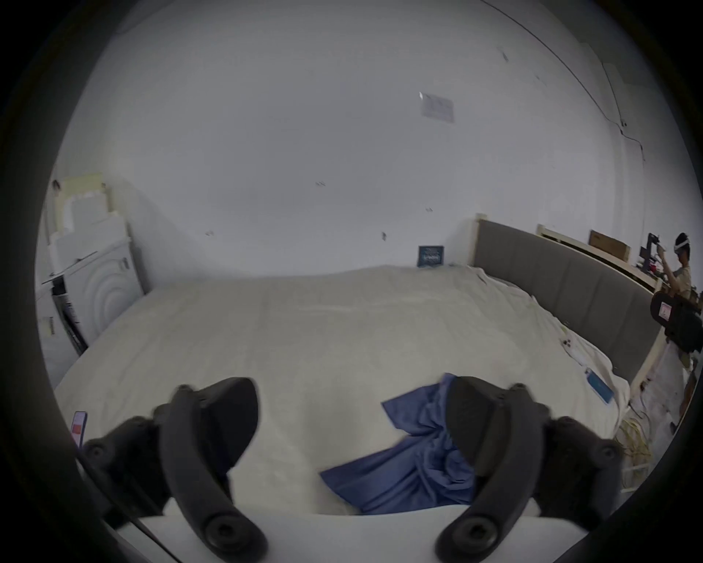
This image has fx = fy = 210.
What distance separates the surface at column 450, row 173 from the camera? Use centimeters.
102.9 cm.
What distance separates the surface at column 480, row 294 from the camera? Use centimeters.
80.8 cm.
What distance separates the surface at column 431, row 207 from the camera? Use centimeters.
110.0 cm.
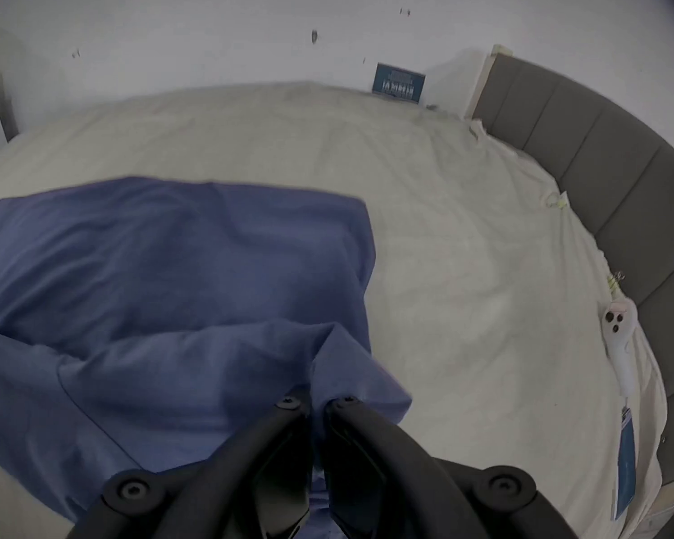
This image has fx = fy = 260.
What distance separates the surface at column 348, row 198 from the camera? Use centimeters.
24.8 cm.
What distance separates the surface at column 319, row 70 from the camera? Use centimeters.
69.0 cm.
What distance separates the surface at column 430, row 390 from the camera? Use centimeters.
16.1 cm.
